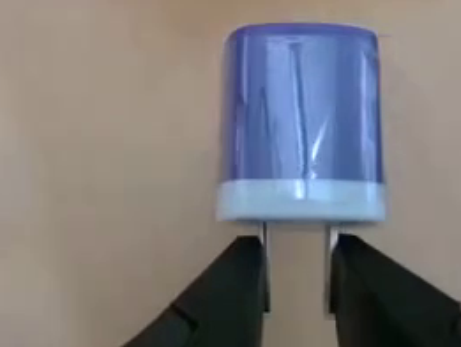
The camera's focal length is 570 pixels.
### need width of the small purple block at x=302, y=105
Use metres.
around 0.029 m

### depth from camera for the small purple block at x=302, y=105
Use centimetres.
around 10.0 cm

